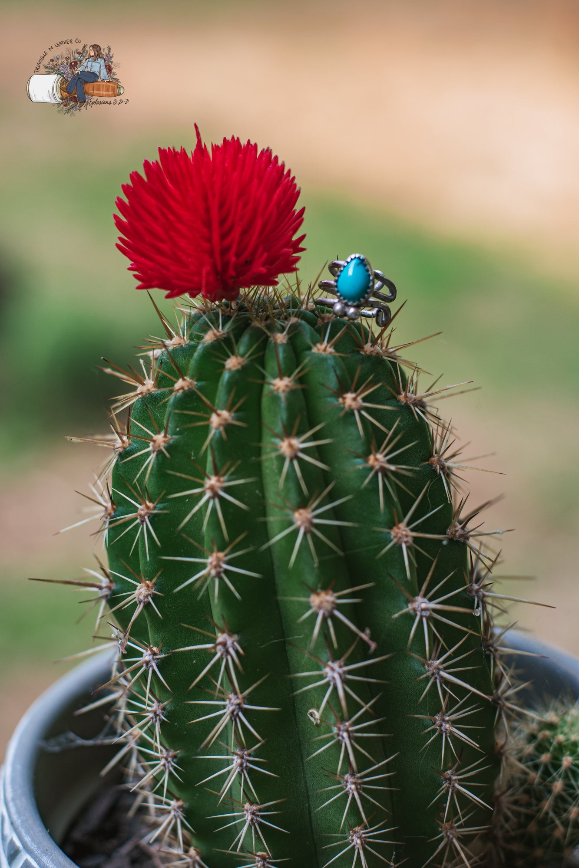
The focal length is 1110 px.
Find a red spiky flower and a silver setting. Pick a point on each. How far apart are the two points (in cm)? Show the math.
Red spiky flower: pixel (210, 221), depth ≈ 28.1 cm
Silver setting: pixel (364, 302), depth ≈ 29.3 cm
Offset in the image plane ≈ 4.4 cm
Depth offset = 29.3 - 28.1 = 1.2 cm
Straight-line distance = √(offset in the image plane² + depth offset²) = √(4.4² + 1.2²) = 4.6 cm
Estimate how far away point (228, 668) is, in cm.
27.8
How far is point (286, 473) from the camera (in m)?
0.272
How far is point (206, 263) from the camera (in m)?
0.282
